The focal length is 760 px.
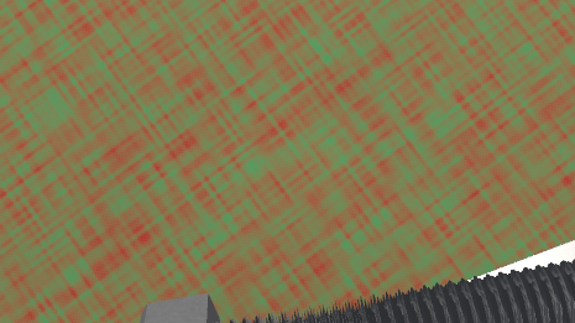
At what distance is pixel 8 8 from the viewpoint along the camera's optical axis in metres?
0.194

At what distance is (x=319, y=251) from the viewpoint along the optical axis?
0.187 m

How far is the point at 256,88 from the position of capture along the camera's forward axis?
191 millimetres

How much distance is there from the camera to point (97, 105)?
191mm

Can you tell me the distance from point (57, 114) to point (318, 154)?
0.217 feet

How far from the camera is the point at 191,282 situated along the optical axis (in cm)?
18.7

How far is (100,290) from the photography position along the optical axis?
0.188m

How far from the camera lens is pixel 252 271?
0.614ft

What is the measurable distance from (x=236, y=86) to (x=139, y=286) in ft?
0.180

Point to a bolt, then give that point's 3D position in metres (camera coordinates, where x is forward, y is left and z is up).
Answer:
[387, 322], at (0.166, -0.022, -0.035)

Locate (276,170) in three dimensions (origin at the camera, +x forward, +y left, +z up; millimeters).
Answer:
(189, 3, -2)

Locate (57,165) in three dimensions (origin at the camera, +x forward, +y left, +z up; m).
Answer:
(0.190, 0.057, -0.001)

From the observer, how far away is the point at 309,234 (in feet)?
0.615
